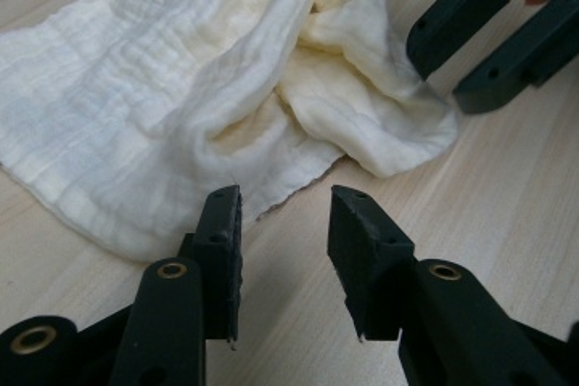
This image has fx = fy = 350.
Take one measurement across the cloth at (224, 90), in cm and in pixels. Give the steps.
True size ~ 16.5 cm
Opposite edges: (7, 170), (389, 31)
Size in pixels = sqrt((389 - 7)**2 + (170 - 31)**2) = 407 px
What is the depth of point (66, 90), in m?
0.16
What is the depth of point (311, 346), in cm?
11.8
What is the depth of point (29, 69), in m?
0.16
